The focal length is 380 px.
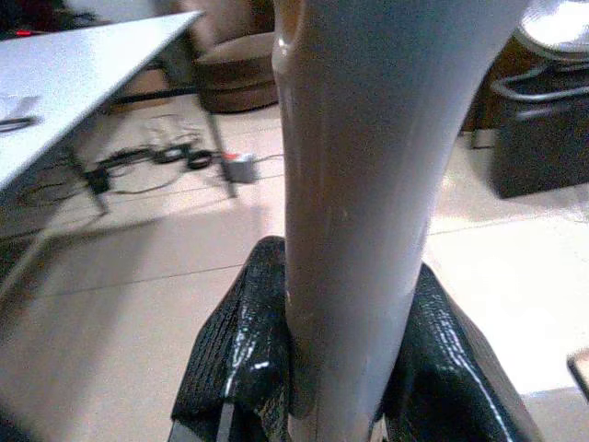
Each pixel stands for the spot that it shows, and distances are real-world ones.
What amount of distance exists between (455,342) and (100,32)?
1.118 meters

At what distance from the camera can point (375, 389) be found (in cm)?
6.3

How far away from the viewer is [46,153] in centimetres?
41.1

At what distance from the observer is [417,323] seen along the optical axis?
2.47 inches

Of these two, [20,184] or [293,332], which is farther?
[20,184]

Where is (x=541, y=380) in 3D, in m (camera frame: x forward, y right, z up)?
(0.754, 0.494, -0.322)

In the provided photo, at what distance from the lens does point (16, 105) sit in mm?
525

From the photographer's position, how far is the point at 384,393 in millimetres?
66

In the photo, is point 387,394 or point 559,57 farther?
point 559,57

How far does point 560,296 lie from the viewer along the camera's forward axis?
0.885 metres

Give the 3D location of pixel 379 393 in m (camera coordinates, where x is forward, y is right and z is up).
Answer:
(0.065, 0.014, -0.030)

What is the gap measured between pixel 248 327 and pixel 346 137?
0.034 metres

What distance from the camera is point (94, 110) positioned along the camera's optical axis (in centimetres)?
50.0

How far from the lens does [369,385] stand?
62 mm

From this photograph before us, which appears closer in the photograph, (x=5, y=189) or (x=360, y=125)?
(x=360, y=125)

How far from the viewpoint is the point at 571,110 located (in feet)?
3.337

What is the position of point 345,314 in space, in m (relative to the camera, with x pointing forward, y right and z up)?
(0.053, 0.007, -0.013)

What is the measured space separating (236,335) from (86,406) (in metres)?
0.976

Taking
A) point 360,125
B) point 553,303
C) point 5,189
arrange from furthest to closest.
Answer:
point 553,303 > point 5,189 > point 360,125

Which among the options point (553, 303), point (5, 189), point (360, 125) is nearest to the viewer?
point (360, 125)

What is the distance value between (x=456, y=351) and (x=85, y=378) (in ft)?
3.383

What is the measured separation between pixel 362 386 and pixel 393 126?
0.042 m

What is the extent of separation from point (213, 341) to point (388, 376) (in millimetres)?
30
